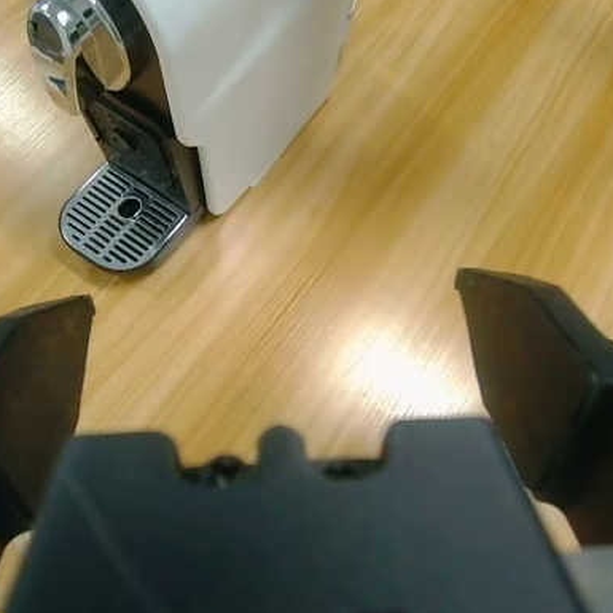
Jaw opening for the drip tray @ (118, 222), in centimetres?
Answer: 8.5 centimetres
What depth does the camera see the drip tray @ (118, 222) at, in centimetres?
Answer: 36.9 centimetres
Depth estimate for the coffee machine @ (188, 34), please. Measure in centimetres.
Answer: 23.1 centimetres
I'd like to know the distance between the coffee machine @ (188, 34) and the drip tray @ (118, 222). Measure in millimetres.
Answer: 170 millimetres
